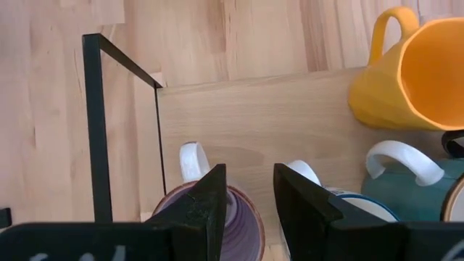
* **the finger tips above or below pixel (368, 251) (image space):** above
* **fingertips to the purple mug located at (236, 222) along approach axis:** 49 millimeters
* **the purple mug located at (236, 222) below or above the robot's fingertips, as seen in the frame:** below
